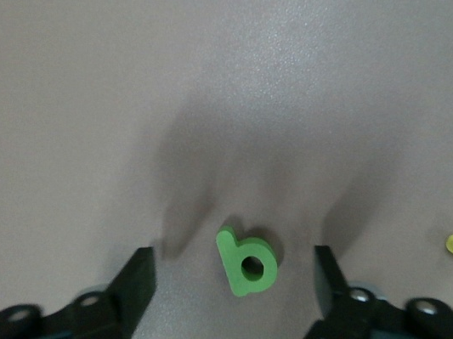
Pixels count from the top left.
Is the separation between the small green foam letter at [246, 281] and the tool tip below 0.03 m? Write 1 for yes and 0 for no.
1
